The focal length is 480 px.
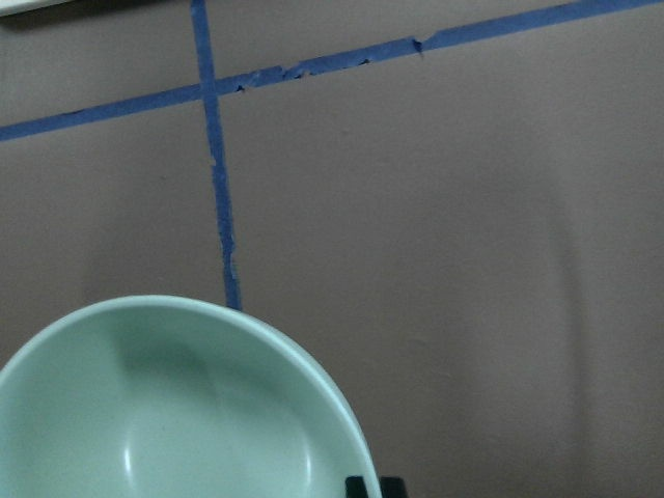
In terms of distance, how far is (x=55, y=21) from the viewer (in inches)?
12.59

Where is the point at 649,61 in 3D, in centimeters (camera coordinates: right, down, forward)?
(16.5, -9.7, 24.9)

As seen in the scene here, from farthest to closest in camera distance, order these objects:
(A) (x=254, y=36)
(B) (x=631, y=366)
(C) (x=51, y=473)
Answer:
(A) (x=254, y=36)
(B) (x=631, y=366)
(C) (x=51, y=473)

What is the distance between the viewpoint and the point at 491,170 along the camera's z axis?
0.263 m

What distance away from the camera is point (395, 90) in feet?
0.900

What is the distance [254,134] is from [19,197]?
0.561 feet

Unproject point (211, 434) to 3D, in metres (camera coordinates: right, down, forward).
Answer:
(-0.049, 0.074, 0.191)

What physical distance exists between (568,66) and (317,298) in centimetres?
18.6

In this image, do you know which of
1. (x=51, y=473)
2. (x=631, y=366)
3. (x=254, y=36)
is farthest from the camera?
(x=254, y=36)

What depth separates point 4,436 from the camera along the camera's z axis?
176mm

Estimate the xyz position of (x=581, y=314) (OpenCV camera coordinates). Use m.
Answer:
(0.130, 0.035, 0.252)

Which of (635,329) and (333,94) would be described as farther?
(333,94)

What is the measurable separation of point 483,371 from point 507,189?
0.329 ft

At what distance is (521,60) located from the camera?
26.1 cm

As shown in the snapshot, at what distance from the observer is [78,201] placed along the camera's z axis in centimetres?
31.4

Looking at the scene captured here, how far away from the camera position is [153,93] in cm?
30.5

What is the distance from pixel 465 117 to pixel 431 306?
0.107 m

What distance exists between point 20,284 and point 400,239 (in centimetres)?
25.5

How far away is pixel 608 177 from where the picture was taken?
0.824 feet

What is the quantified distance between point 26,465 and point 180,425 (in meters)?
0.057

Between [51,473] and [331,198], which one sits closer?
[51,473]

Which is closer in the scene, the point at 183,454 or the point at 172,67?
the point at 183,454

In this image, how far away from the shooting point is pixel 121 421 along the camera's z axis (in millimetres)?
193
